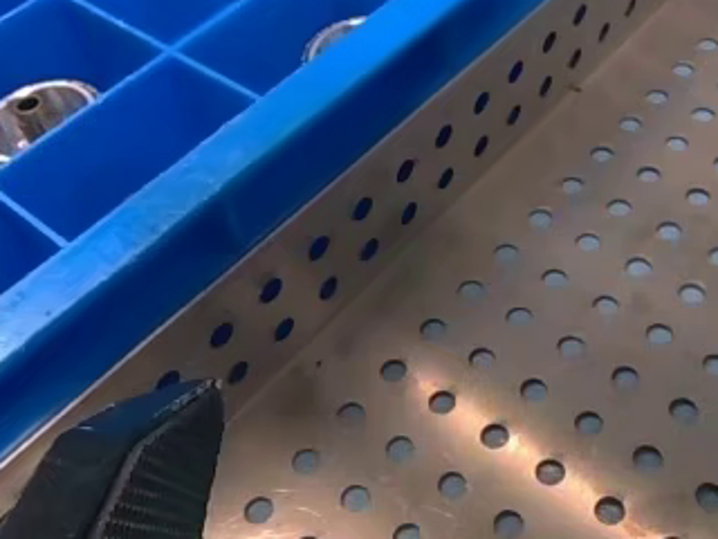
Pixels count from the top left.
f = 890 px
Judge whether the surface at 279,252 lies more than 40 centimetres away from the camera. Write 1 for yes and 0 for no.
0
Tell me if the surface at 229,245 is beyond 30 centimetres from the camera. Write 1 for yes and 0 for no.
0
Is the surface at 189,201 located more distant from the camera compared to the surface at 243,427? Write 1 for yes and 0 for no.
0
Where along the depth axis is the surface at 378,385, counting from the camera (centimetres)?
Approx. 22.5 centimetres.
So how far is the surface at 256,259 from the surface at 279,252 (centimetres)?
Approx. 0.7 centimetres.
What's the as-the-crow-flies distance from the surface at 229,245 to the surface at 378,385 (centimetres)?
Approx. 5.4 centimetres.
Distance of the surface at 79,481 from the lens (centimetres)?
Approx. 7.2 centimetres.
